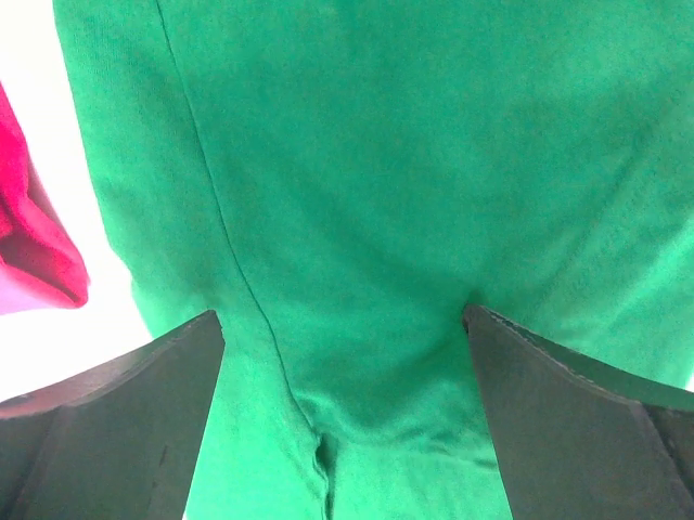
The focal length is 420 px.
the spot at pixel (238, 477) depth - 20.5 cm
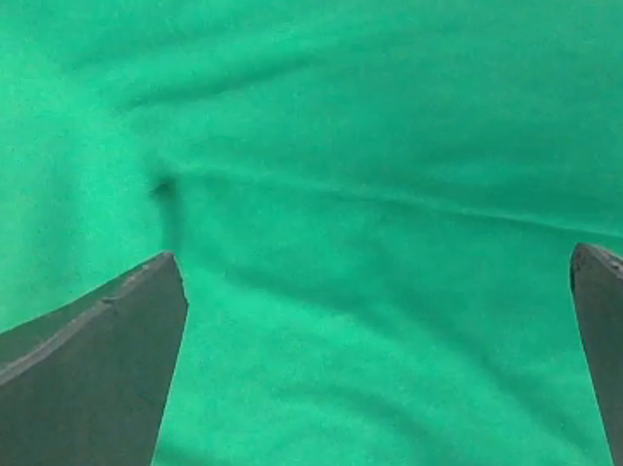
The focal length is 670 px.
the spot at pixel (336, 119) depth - 26.4 cm
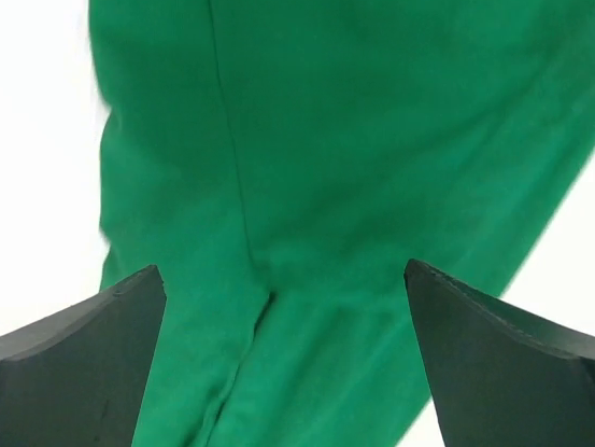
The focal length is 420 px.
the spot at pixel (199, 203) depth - 20.2 cm
